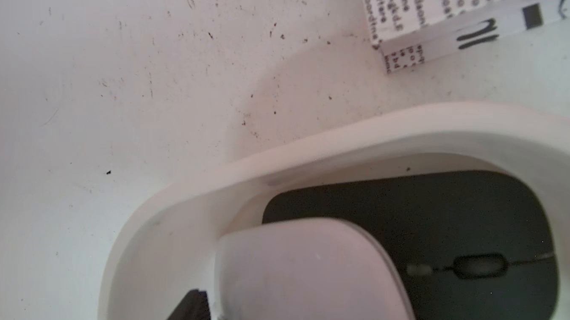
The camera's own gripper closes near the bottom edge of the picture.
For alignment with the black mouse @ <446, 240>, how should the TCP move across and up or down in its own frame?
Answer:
right: 1.8 inches and up: 0.9 inches
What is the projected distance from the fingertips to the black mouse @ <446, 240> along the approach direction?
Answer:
0.3 inches
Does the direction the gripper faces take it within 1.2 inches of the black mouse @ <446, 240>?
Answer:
no
